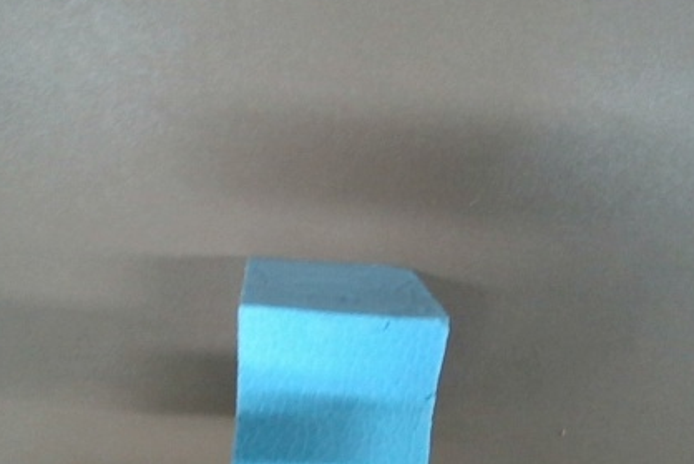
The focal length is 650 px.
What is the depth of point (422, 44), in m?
0.216
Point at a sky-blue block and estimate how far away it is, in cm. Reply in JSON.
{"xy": [342, 343], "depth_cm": 17.9}
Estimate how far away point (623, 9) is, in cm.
22.0
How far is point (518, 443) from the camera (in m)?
0.259
